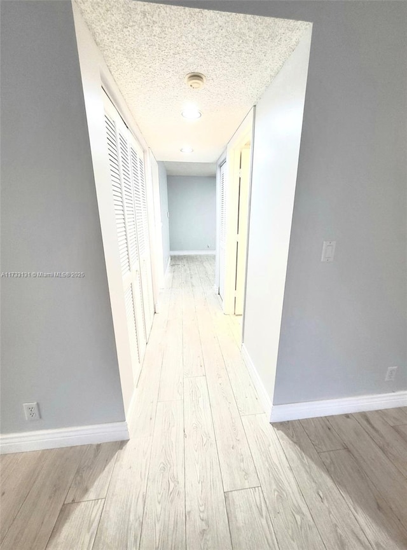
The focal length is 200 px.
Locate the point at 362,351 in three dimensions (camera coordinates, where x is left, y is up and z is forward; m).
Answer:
(-1.04, -0.50, 1.33)

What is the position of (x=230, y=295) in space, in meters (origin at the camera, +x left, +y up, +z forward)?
(-0.38, -0.29, 2.83)

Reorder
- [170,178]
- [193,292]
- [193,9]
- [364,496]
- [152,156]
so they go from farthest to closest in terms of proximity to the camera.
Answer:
1. [170,178]
2. [193,292]
3. [152,156]
4. [364,496]
5. [193,9]

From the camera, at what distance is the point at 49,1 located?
0.74 meters

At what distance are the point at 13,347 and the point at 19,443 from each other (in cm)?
63

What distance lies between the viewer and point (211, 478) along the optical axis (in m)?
1.07

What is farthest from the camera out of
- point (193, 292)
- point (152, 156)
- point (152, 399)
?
point (193, 292)

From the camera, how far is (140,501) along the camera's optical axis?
99 cm

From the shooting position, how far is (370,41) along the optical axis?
0.89m

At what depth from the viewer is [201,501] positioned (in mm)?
982

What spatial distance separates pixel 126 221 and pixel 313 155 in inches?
49.4

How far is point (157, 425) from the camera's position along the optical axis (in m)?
1.35

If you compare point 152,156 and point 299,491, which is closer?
point 299,491

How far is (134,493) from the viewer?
101 centimetres

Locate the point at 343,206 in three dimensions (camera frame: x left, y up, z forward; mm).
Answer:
(-735, 362, 1068)

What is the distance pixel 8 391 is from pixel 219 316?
84.2 inches

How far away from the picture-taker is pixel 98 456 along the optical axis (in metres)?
1.17

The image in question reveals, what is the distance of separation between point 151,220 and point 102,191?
1.81 meters

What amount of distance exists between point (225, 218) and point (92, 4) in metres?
2.19

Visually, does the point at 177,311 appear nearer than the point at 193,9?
No

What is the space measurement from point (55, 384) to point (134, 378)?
571mm

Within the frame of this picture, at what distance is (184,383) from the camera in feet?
5.56

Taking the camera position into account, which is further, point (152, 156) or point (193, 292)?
point (193, 292)
